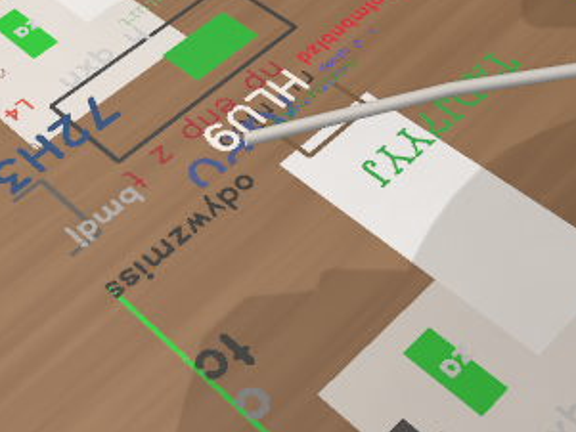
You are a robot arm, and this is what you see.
Q1. Find the real distance, not the image one, between the spot at pixel (421, 190) and the spot at pixel (542, 50). In inches, please. No need to be exact.
A1. 2

Q2. What's the depth of the spot at pixel (542, 50) in this frame? In inches, please. No need to be exact.
A2. 9

Q3. Guess how far the spot at pixel (421, 190) is from the lens. In inches, please. No need to be exact.
A3. 8

Q4. how about the spot at pixel (154, 415), is it farther than 10 inches from the camera
A4. no

Q5. In the actual world, the spot at pixel (341, 144) is how far from the spot at pixel (154, 415)? In inches, please. No need to be exact.
A5. 3

